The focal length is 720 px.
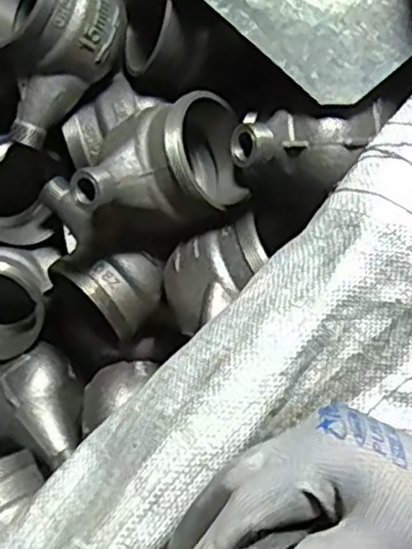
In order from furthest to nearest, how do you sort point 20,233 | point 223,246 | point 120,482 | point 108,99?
1. point 20,233
2. point 108,99
3. point 223,246
4. point 120,482

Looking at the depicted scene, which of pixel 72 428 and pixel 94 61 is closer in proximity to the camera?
pixel 94 61

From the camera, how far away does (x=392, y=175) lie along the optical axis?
0.361 metres

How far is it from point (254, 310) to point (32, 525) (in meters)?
0.155

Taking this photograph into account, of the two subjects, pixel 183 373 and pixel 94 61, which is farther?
pixel 94 61

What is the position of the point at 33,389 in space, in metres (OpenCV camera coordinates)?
(-0.133, 0.089, 0.555)

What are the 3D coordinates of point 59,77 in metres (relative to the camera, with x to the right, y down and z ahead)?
(-0.102, -0.137, 0.499)

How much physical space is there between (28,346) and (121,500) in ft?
0.895

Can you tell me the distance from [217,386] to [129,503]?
2.55 inches

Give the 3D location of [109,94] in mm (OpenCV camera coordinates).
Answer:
(-71, -134, 533)

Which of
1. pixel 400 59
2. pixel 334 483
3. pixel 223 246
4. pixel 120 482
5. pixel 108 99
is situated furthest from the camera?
pixel 108 99

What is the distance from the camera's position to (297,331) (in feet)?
1.092

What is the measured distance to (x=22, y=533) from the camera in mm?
362

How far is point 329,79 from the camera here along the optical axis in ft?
1.354

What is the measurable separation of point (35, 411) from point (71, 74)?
0.822 ft

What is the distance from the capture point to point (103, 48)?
0.496 m

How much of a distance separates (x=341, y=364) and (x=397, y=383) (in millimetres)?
36

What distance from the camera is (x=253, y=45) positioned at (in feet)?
1.406

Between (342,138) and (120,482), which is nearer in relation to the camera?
(120,482)

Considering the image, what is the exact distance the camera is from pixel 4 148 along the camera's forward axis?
0.543 m

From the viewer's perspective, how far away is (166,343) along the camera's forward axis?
21.80 inches

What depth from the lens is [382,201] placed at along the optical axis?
35.2 cm

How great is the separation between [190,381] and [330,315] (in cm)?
7.4
